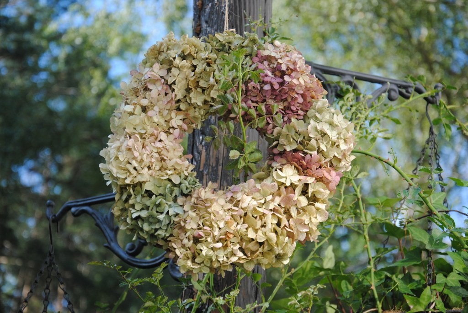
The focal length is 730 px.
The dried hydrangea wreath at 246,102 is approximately 1.2 ft in width.
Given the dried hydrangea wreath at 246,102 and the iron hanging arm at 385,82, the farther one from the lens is the iron hanging arm.
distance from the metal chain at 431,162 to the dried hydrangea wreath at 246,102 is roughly 1.3 ft
